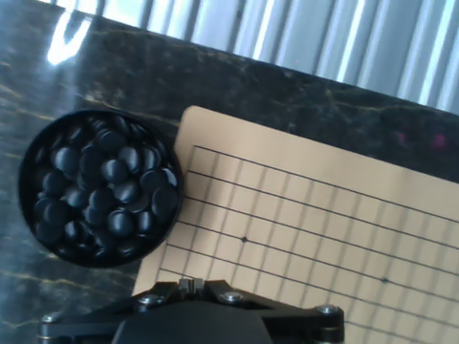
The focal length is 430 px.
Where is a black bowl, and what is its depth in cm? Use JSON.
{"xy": [82, 252], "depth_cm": 35.4}
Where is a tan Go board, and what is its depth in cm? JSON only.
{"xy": [317, 225], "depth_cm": 40.1}
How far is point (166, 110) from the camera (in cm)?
39.0
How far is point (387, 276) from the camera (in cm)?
40.7
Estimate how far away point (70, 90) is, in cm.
38.5
